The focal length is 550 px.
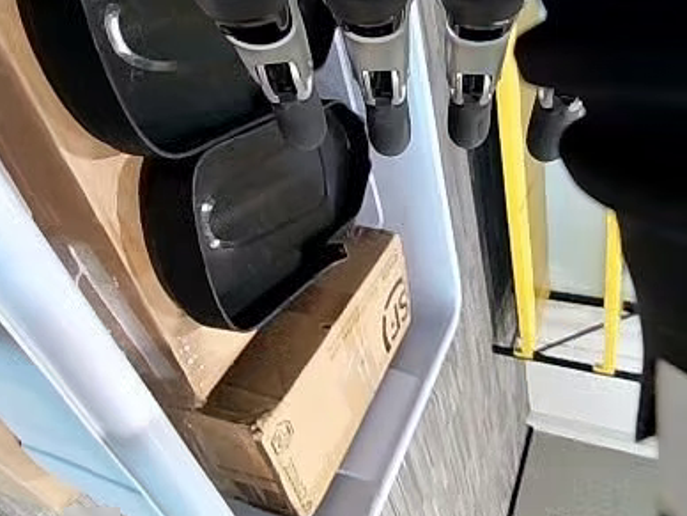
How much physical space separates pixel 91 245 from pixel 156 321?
0.197 feet

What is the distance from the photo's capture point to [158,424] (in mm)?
262

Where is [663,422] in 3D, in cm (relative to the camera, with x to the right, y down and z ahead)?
(3.9, 2.0, 6.4)

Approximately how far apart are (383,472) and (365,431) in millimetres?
43

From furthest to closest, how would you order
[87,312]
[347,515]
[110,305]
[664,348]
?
[347,515], [110,305], [87,312], [664,348]

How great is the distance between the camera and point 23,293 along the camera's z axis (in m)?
0.21

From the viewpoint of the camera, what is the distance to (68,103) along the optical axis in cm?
28.9

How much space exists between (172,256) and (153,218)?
24mm

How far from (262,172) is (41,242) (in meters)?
0.22

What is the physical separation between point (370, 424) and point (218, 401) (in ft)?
0.55

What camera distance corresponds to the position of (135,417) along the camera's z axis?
25.2 centimetres

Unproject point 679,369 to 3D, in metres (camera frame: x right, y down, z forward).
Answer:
(0.038, 0.013, 0.059)

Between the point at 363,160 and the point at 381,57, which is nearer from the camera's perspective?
the point at 381,57

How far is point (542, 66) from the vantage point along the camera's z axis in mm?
62

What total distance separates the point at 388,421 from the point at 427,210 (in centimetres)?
21.5

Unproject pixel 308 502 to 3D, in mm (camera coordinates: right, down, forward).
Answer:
(-27, 206, 476)

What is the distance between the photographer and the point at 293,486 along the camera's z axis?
0.45 m

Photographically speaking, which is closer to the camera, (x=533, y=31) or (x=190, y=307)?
(x=533, y=31)

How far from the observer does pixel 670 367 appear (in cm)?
6.0

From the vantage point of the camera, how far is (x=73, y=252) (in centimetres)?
34.1

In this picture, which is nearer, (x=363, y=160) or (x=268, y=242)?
(x=268, y=242)

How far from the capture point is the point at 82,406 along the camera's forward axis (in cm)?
24.2

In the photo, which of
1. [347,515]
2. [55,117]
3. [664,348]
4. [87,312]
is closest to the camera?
[664,348]
